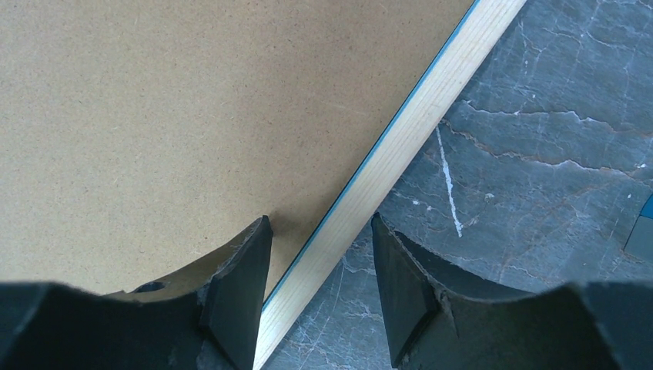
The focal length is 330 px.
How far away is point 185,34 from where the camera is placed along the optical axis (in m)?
0.141

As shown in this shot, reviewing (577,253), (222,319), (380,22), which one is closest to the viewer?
(222,319)

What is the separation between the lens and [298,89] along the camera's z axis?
144mm

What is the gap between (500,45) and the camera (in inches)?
5.68

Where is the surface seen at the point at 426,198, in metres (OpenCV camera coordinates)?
(0.048, 0.006, 0.158)

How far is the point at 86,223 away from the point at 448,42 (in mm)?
183

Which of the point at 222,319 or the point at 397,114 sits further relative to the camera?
the point at 397,114

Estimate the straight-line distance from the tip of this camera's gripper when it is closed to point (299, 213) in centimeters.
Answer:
1.2

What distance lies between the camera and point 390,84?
143 mm

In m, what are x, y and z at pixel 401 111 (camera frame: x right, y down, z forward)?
(0.032, -0.031, 0.138)

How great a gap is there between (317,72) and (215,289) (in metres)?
0.101

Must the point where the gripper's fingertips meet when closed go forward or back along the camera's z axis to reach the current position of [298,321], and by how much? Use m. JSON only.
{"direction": "forward", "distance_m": 0.023}

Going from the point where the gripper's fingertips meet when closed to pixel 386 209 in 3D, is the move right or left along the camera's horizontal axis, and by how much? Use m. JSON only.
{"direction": "right", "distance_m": 0.031}

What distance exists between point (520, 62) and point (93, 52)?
0.187 meters

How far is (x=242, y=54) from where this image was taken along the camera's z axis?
14.2 cm

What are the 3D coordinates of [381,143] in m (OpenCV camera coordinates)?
(0.024, -0.018, 0.139)

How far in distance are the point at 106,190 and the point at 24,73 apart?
0.061 meters

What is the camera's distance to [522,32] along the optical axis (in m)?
0.143

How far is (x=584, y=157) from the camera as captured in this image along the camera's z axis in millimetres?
151

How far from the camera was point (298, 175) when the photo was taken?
0.151 meters

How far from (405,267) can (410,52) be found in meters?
0.095

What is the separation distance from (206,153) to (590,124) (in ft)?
0.569

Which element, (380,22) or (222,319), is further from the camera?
(380,22)

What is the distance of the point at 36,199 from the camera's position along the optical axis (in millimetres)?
157

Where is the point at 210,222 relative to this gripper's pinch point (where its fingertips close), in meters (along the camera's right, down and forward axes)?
(-0.052, 0.000, 0.007)

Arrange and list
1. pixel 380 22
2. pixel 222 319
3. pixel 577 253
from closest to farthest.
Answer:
pixel 222 319 < pixel 380 22 < pixel 577 253
